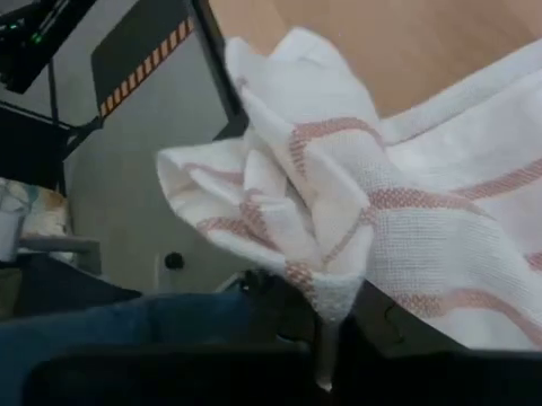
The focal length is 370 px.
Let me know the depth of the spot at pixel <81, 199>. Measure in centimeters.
182.7 centimeters

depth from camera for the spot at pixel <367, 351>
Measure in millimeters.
62 millimeters

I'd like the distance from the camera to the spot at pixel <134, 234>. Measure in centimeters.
152.0 centimeters

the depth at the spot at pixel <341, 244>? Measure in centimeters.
10.4 centimeters

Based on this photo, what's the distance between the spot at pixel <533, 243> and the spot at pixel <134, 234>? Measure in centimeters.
153.4 centimeters

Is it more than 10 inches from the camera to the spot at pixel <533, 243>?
no

